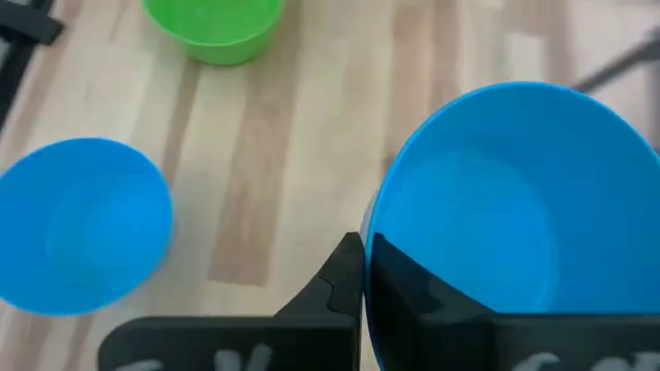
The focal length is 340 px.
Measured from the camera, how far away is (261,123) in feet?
0.98

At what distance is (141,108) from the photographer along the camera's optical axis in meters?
0.29

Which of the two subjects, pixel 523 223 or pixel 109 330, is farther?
pixel 109 330

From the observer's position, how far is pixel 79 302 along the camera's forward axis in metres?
0.22

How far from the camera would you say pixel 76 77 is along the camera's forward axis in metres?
0.28

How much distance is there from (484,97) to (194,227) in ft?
0.77

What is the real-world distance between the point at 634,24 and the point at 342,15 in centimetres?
34.4

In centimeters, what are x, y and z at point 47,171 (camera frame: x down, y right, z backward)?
(-1.1, -20.3, -23.7)

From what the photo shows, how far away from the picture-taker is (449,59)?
0.34 m

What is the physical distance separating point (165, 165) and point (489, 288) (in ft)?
0.83

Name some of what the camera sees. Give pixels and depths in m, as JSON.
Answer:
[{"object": "hollow", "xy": [495, 216], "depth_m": 0.141}]

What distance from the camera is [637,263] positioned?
0.12 meters

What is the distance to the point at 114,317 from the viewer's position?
248 millimetres

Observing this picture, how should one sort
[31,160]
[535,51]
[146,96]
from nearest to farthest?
1. [31,160]
2. [146,96]
3. [535,51]

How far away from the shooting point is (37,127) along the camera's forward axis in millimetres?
271

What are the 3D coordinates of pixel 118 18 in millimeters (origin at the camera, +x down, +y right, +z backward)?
(-155, -196, -303)

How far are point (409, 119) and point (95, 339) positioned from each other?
0.31 metres

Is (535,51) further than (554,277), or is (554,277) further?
(535,51)
